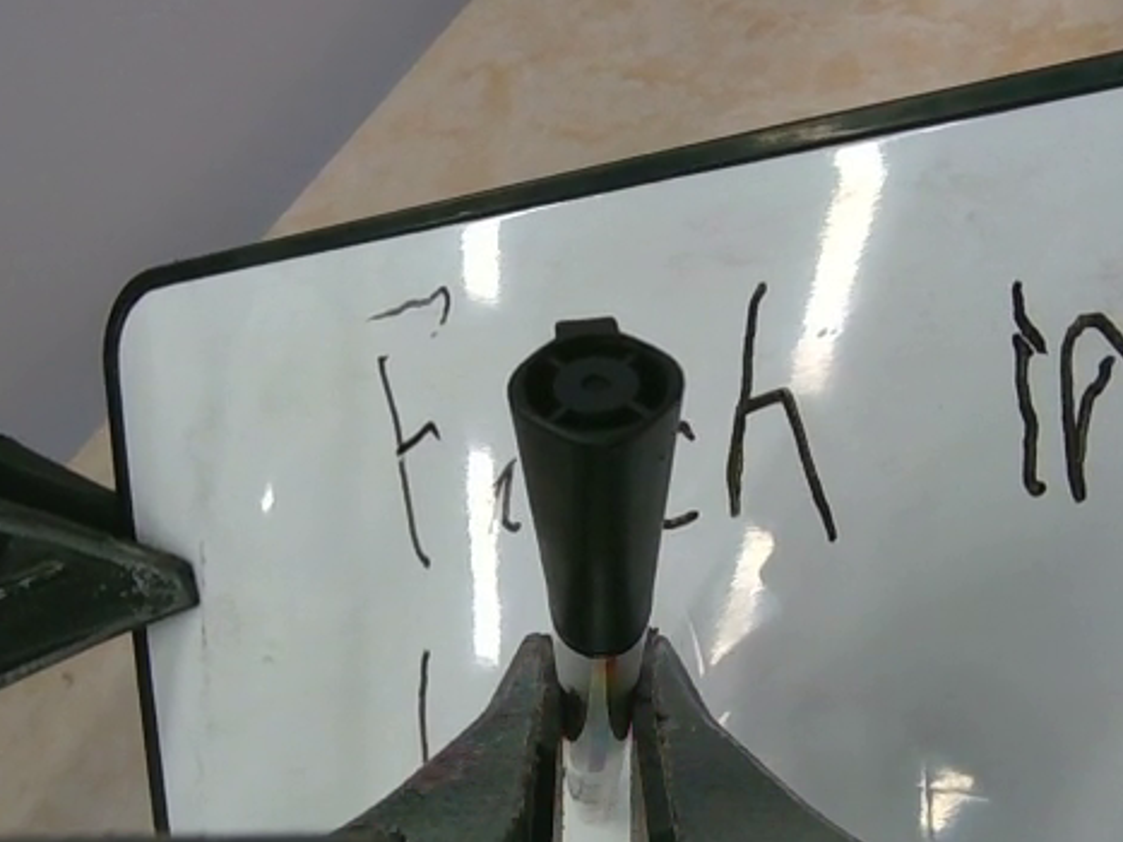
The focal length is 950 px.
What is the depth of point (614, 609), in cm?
10.6
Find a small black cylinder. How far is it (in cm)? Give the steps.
Pixel: (597, 398)
Edges: (527, 487), (667, 487)
Apparent span = 667 - 527 = 140 px
Actual span: about 1.3 cm
Depth = focal length * actual span / apparent span = 950 * 1.3 / 140 = 8.8 cm
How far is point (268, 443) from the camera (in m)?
0.25
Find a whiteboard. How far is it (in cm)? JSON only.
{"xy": [999, 641], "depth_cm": 17.2}
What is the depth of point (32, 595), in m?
0.26
